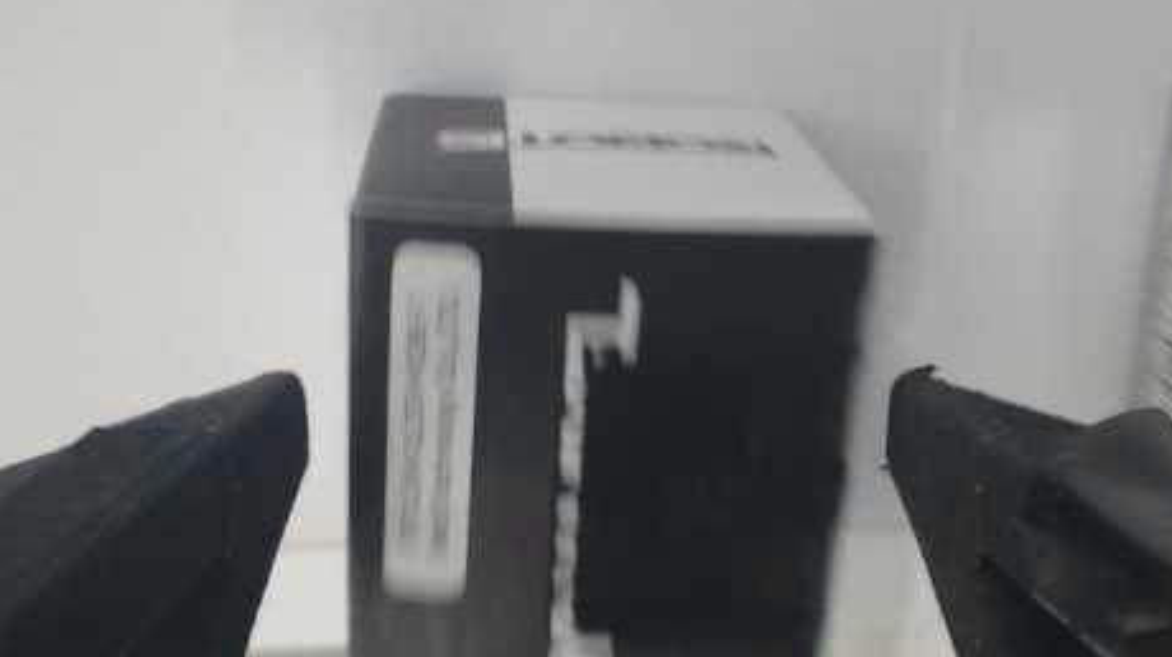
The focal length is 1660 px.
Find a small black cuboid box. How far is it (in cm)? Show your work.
Location: (607, 291)
Endpoints: (353, 415), (844, 432)
Size in the image = sqrt((844 - 353)^2 + (432 - 415)^2) = 491 px
Physical size: about 4.8 cm
Distance from the camera = focal length * physical size / size in the image = 1660 * 4.8 / 491 = 16.2 cm
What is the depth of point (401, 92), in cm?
19.9
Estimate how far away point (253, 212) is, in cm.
20.4
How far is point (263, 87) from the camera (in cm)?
19.7
